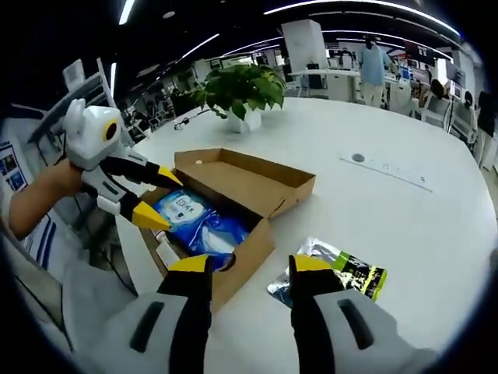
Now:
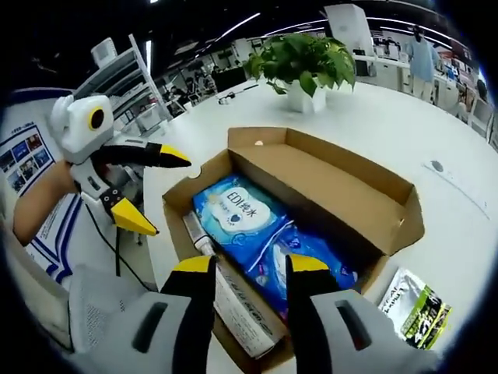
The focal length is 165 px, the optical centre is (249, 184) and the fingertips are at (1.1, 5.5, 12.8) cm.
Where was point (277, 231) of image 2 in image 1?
[205, 217]
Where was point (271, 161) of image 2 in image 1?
[206, 175]
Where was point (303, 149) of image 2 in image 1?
[233, 163]
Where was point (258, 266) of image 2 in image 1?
[194, 241]
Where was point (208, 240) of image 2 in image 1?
[164, 233]
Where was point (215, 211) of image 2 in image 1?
[168, 212]
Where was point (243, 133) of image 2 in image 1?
[186, 155]
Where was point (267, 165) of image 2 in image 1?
[203, 178]
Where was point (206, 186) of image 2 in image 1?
[162, 196]
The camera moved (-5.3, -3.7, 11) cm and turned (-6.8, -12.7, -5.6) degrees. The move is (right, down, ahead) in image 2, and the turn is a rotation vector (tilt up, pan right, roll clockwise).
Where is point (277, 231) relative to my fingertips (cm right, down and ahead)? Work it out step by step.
Match in image 1: (205, 217)
Lens distortion: small
Corrected for the turn = (205, 217) rotated by (6.8, 12.7, 5.6) degrees = (241, 194)
Parallax in y = 194 - 231 = -37 px
Pixels from centre = 194 - 184 = 10 px
Depth = (focal length * move down - pixels from centre * move ahead) / parallax = (165 * (-3.7) - 10 * 11) / (-37) = (-610.5 - 110) / (-37) = -720.5 / (-37) = 19.5 cm
Right of the camera ~ 3.5 cm
Down from the camera ~ 5.8 cm
From the fingertips = (right, down, depth) - fingertips = (3.5, 5.8, 19.5) - (1.1, 5.5, 12.8) = (2.4, 0.3, 6.7) cm
Would the fingertips close on that exact spot? no
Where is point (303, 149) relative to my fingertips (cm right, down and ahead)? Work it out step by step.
Match in image 1: (233, 163)
Lens distortion: too large to triangulate
Estimated depth ~ 33.4 cm
Right of the camera ~ 11.4 cm
Down from the camera ~ -7.5 cm
From the fingertips = (right, down, depth) - fingertips = (11.4, -7.5, 33.4) - (1.1, 5.5, 12.8) = (10.3, -13.0, 20.6) cm
Would the fingertips close on that exact spot? no
